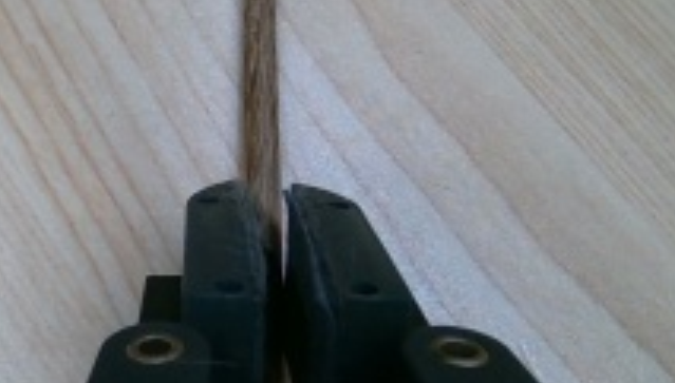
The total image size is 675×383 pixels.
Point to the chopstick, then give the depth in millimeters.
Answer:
(258,33), 131 millimeters

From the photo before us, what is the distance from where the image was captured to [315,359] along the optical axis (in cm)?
8.2

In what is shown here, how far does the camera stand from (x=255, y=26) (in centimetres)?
13.1

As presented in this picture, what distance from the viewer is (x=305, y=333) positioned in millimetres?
86

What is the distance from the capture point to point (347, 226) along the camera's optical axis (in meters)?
0.091

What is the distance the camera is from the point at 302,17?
0.134m

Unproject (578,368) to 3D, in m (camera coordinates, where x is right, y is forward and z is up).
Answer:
(0.038, 0.119, -0.029)

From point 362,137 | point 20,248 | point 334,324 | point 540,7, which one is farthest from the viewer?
point 540,7

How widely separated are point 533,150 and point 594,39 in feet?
0.096

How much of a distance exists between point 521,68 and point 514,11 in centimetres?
1.3

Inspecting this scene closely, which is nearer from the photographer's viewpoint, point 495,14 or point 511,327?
point 511,327

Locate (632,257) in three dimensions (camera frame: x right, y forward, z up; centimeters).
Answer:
(5.0, 12.9, -1.2)

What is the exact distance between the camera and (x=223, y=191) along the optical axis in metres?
0.101

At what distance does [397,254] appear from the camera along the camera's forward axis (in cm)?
11.9

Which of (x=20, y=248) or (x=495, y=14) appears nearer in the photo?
(x=20, y=248)

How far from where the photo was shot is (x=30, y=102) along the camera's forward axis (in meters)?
0.115
